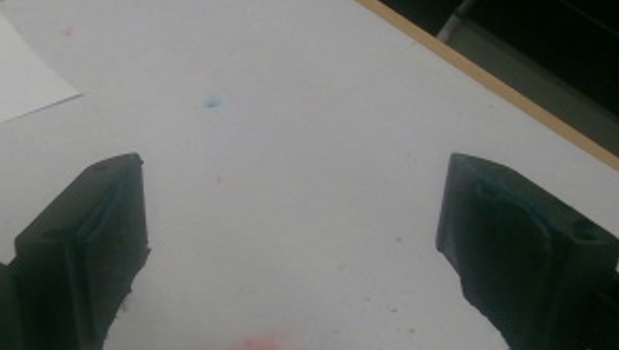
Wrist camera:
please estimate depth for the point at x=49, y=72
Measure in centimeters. Looks like 22.3 centimeters.
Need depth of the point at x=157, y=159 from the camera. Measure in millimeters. Maybe 216 millimeters.
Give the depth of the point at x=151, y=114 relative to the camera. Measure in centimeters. Around 23.5 centimeters.
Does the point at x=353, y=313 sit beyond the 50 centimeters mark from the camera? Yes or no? No.
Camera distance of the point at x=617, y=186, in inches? I'd say 16.8 inches.
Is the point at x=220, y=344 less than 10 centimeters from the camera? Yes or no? No.
